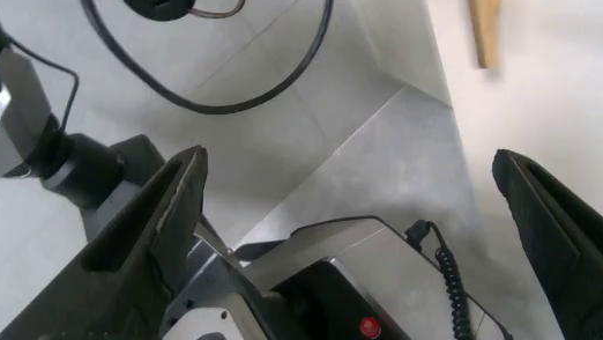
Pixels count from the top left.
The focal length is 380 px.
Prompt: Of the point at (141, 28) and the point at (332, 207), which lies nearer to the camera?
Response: The point at (141, 28) is nearer the lens.

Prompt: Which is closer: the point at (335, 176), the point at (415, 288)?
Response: The point at (415, 288), I think.

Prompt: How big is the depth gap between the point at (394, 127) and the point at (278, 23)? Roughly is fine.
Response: Around 8 inches, I think.

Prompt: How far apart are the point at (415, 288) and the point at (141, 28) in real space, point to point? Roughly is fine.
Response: I'd say 25 inches.

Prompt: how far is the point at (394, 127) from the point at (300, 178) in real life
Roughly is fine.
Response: That's roughly 12 inches.

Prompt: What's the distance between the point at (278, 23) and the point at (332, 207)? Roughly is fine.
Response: Straight line: 19 inches.

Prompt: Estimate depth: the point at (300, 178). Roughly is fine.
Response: I'd estimate 42 inches.

